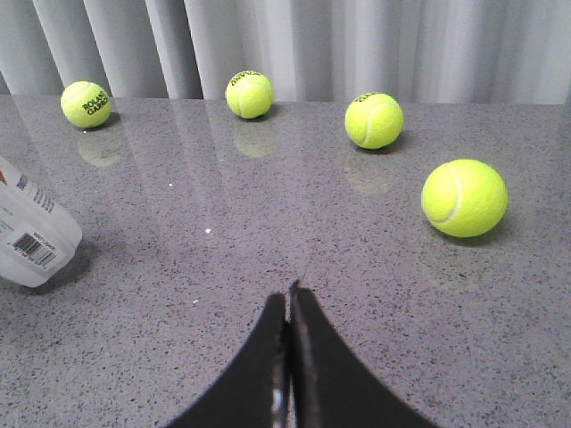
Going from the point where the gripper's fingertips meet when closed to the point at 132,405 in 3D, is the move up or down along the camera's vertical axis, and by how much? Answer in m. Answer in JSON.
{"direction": "down", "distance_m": 0.096}

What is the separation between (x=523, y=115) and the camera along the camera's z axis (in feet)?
1.86

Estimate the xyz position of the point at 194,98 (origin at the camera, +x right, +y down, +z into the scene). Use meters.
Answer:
(-0.155, -0.185, 0.775)

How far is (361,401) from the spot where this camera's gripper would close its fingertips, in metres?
0.05

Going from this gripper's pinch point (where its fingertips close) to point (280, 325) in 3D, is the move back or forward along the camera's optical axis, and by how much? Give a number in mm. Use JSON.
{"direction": "back", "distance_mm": 23}

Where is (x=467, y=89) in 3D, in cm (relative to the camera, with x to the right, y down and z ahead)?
(26.1, -16.2, 62.8)

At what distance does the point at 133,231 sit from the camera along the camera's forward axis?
43.6 cm

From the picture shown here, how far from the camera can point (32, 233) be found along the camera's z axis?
355 mm

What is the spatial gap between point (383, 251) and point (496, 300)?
0.304ft

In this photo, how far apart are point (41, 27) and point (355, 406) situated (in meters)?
0.92

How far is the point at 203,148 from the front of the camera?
57.6 centimetres

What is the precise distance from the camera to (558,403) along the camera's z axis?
0.26 metres

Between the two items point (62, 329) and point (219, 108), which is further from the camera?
point (219, 108)

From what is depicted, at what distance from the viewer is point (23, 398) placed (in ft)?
0.96

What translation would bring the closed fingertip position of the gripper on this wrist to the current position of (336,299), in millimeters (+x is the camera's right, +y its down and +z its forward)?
(39, 41, 221)

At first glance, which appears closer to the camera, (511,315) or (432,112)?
(511,315)

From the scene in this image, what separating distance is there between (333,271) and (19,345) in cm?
24.6

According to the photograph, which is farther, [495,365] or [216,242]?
[216,242]

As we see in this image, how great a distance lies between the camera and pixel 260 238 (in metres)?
0.41

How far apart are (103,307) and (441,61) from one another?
1.752 feet

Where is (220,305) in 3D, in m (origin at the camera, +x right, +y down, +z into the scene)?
(-0.048, 0.080, 0.344)

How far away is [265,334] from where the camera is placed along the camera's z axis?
90 mm

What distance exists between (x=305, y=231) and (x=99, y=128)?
41.2 cm

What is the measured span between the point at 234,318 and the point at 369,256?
0.13 meters

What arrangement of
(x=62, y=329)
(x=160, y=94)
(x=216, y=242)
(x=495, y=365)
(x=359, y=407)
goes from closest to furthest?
(x=359, y=407)
(x=495, y=365)
(x=62, y=329)
(x=216, y=242)
(x=160, y=94)

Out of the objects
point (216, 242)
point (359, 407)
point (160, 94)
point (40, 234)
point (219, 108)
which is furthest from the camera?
point (160, 94)

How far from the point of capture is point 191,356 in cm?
30.8
